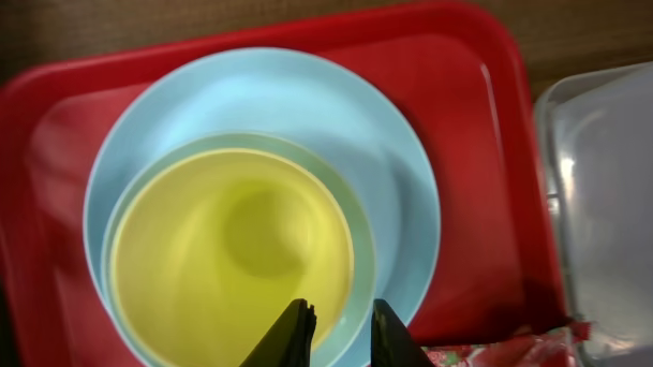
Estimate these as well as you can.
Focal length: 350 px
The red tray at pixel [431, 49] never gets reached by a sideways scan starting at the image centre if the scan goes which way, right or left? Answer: left
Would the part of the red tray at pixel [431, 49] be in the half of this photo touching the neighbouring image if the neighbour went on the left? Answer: no
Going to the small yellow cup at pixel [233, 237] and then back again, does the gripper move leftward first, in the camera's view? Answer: yes
